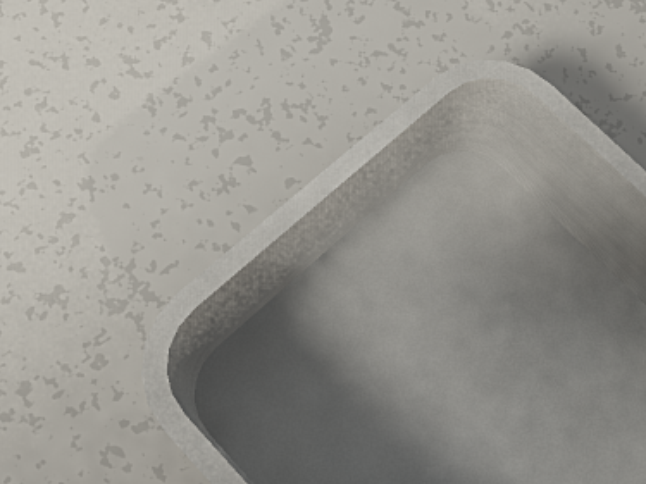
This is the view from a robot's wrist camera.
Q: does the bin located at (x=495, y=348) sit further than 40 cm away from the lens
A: No.
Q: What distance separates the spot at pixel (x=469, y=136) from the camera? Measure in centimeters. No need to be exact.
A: The spot at pixel (x=469, y=136) sits about 28 cm away.
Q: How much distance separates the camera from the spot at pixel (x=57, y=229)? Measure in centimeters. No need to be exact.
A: Close to 29 cm.
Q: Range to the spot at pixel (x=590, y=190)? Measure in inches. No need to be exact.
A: Approximately 10 in.
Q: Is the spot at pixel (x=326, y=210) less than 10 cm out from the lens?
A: No.
